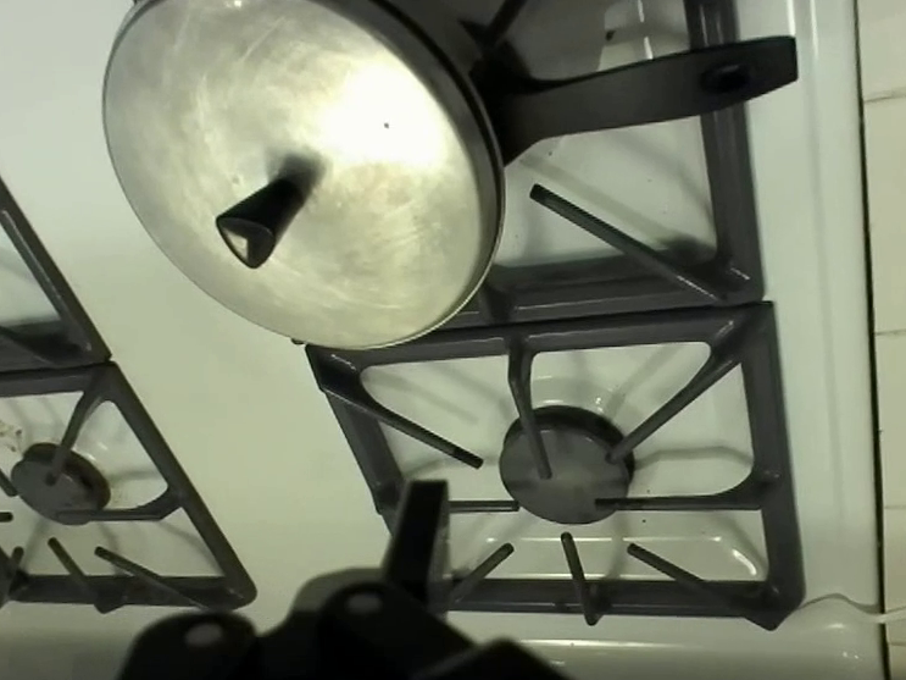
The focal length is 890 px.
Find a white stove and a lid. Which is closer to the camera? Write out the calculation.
White stove: pixel (9, 16), depth ≈ 44.1 cm
Lid: pixel (306, 159), depth ≈ 32.9 cm
Comparison: 32.9 < 44.1
Closer: lid
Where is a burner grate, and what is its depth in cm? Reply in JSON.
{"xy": [734, 330], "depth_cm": 44.4}
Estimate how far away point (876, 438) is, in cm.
47.1
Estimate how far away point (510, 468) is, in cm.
53.3
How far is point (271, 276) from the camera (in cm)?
37.4
